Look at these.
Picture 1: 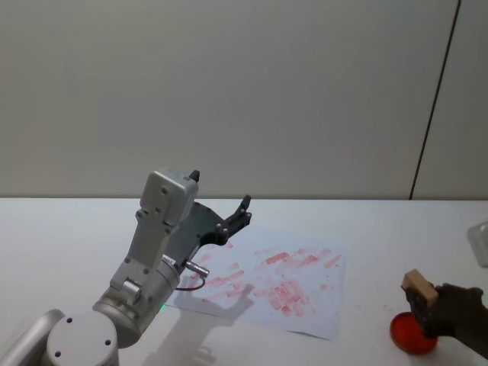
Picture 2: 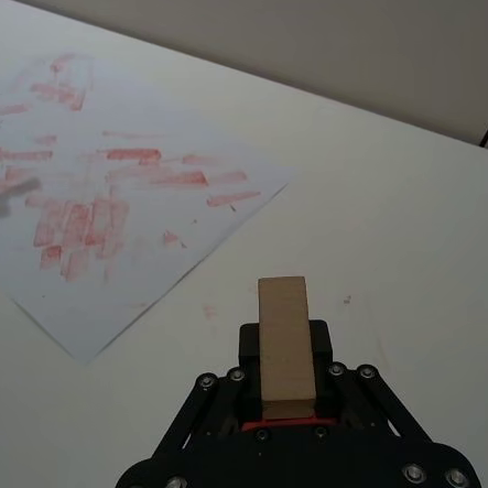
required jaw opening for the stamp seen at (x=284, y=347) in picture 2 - 1.7 centimeters
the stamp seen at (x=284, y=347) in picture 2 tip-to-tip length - 4.9 centimeters
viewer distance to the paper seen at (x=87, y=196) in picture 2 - 32.5 centimeters
